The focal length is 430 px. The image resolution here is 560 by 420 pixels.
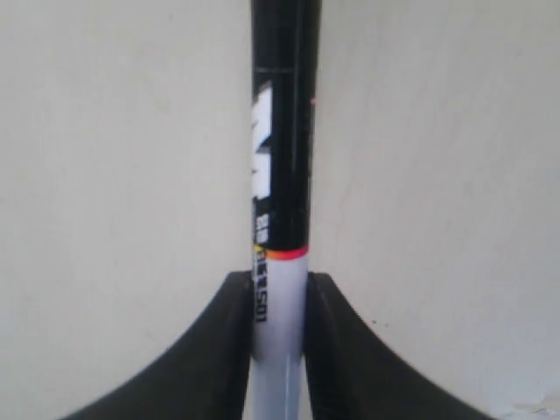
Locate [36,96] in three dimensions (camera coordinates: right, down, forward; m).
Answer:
(-0.090, -0.035, 0.161)

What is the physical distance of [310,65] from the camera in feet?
0.275

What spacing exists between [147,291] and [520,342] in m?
0.176

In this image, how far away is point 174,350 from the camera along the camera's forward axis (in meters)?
0.078

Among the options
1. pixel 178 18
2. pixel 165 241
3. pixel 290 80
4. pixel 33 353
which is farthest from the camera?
pixel 33 353

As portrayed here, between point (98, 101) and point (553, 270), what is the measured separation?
175 millimetres

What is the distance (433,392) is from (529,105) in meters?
0.092

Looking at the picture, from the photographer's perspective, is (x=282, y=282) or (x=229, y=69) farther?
(x=229, y=69)

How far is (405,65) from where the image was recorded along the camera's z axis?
123 millimetres

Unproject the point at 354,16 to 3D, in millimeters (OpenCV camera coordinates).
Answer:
(21, -47, 118)

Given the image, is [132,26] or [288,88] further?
[132,26]

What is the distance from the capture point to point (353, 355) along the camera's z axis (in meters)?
0.077

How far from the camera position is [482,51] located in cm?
11.7

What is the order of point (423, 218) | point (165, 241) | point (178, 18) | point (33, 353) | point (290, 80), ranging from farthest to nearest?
point (33, 353)
point (165, 241)
point (423, 218)
point (178, 18)
point (290, 80)

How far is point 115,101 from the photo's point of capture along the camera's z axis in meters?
0.155

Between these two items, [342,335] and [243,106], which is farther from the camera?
[243,106]

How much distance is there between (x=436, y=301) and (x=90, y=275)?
171 mm

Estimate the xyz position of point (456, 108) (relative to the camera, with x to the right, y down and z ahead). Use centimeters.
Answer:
(5.3, -2.4, 12.8)

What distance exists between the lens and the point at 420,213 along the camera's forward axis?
0.154 meters

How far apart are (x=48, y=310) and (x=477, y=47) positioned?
26.5cm

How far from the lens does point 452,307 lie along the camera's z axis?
181 millimetres

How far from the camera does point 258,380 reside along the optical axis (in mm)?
106

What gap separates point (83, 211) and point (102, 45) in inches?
3.32
